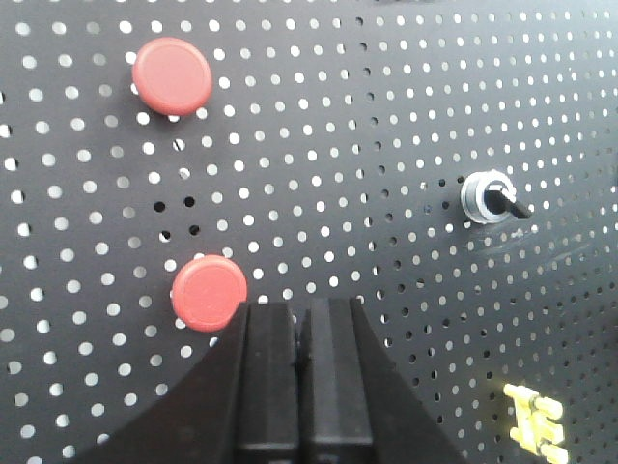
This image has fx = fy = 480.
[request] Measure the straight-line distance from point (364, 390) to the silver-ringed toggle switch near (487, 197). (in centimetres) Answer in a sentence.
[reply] The silver-ringed toggle switch near (487, 197) lies at a distance from point (364, 390) of about 28 centimetres.
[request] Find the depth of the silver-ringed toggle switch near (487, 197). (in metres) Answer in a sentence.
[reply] The silver-ringed toggle switch near (487, 197) lies at roughly 0.33 metres from the camera.
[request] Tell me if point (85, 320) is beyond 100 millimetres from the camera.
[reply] Yes.
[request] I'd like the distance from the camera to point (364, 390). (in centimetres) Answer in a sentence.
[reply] In this image, the depth of point (364, 390) is roughly 8 centimetres.
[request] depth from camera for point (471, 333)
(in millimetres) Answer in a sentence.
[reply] The depth of point (471, 333) is 347 millimetres.
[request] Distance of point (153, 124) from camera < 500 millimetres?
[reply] Yes.
